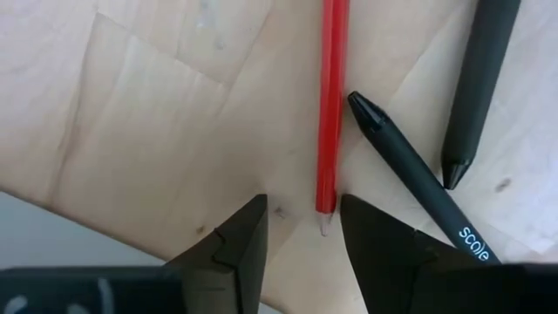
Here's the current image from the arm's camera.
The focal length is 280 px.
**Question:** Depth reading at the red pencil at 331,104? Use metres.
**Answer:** 0.084 metres.

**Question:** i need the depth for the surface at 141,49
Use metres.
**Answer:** 0.082 metres.

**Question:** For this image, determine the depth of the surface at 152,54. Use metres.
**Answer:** 0.082 metres.

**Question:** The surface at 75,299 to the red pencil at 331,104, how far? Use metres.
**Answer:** 0.073 metres.

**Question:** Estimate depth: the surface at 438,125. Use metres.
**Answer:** 0.089 metres.

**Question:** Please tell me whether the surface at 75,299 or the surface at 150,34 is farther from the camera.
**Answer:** The surface at 150,34.

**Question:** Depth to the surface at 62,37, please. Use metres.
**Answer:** 0.081 metres.

